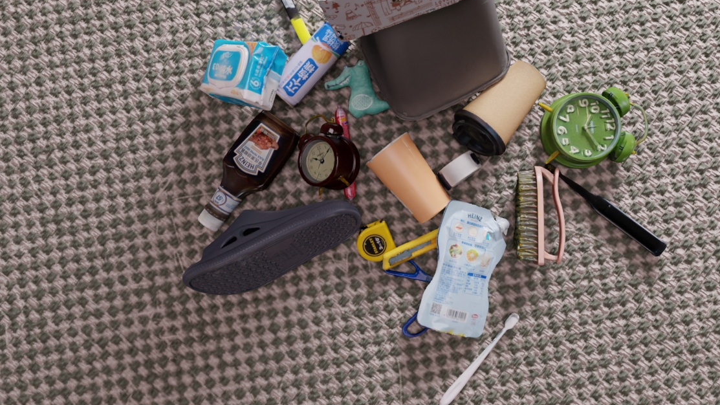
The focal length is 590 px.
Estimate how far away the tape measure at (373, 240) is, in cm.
89.6
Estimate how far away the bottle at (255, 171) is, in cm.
90.1
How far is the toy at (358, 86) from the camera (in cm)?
91.4
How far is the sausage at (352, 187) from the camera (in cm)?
91.2
